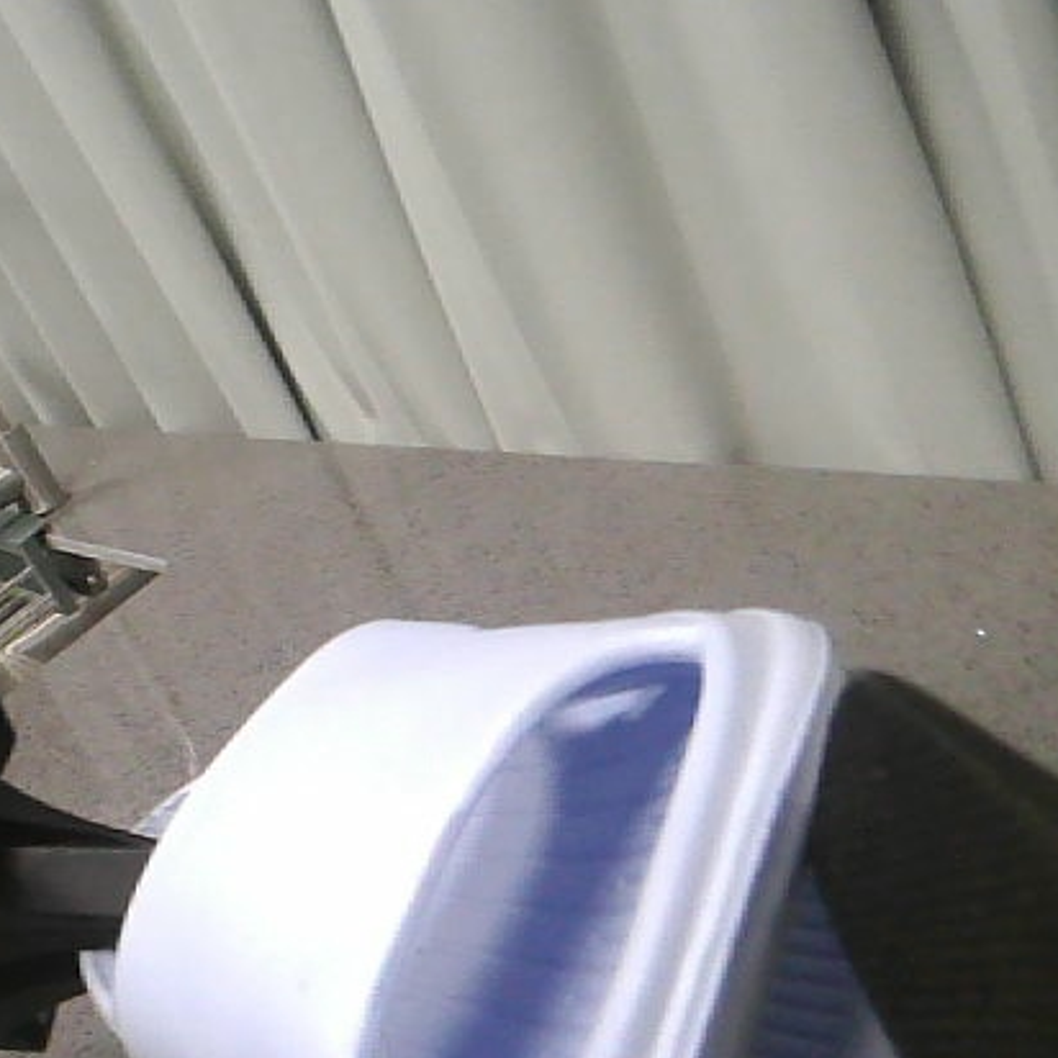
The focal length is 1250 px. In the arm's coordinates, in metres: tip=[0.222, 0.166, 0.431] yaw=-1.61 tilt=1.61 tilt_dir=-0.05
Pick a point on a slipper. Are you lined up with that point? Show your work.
Slipper: pixel (309, 925)
Where the gripper would land if lowered straight down: (464, 960)
Offset right in the picture: about -0.016 m
Offset up in the picture: about 0.011 m
Picture right, in the arm's axes = (cos(yaw), sin(yaw)) = (cos(-1.61), sin(-1.61)) = (-0.039, -0.999)
Picture up, in the arm's axes = (-sin(yaw), cos(yaw)) = (0.999, -0.039)
Move = offset right * picture right + offset up * picture up = -0.016 * (-0.039, -0.999) + 0.011 * (0.999, -0.039) = (0.012, 0.016) m
New position = tip + move = (0.222, 0.166) + (0.012, 0.016) = (0.234, 0.182) m
Distance to move = sqrt(0.012^2 + 0.016^2) = 0.02000 m
Lined up (within 0.02 m)? 0.02000 >= 0.02, so no
